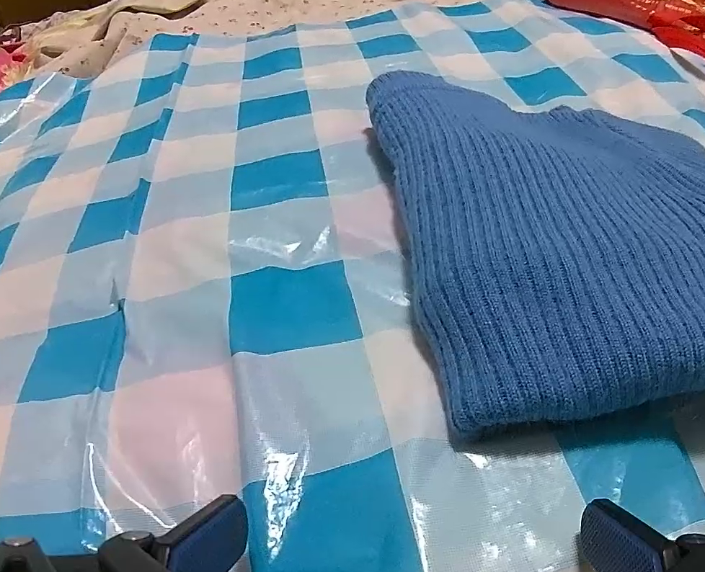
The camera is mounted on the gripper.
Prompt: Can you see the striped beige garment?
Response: No

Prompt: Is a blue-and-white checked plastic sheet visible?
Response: Yes

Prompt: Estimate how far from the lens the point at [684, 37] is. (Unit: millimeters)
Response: ~397mm

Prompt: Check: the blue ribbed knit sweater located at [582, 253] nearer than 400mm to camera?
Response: Yes

